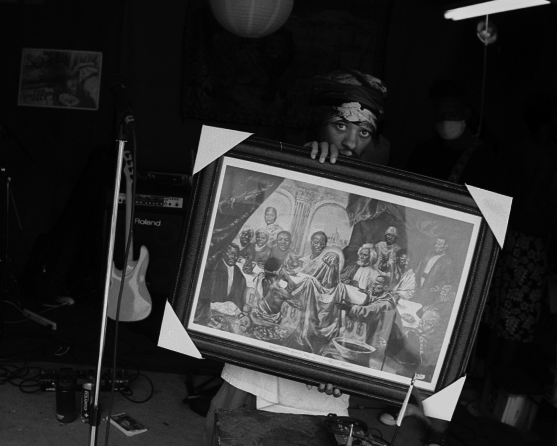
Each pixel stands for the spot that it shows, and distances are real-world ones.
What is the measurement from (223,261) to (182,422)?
5.97 feet

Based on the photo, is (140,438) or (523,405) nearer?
(140,438)

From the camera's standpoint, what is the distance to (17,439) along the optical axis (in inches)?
111

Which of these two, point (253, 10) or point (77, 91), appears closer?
point (253, 10)

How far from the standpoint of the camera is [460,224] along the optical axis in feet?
5.38

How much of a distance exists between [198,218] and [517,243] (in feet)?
8.81

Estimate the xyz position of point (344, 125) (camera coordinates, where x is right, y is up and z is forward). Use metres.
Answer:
(0.20, 0.30, 1.87)

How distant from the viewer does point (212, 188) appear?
1.62 m

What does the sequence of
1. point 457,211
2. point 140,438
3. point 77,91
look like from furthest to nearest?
point 77,91 → point 140,438 → point 457,211

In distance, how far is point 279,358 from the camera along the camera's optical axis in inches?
65.6

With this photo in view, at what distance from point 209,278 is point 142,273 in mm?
2383

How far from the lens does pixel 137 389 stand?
11.5 feet

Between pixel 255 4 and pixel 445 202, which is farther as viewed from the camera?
pixel 255 4

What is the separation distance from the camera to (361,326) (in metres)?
1.68

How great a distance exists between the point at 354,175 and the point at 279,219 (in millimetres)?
237

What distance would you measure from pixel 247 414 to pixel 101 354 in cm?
43

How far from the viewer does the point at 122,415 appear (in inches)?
125

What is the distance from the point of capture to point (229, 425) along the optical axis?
1494mm

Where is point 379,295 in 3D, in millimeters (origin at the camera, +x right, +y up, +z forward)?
(279, -201, 1667)

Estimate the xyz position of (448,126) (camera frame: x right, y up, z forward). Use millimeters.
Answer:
(941, 533, 3354)

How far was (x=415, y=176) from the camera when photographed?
1650 millimetres

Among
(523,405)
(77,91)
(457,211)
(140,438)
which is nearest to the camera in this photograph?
(457,211)

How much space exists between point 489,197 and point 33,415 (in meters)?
2.53
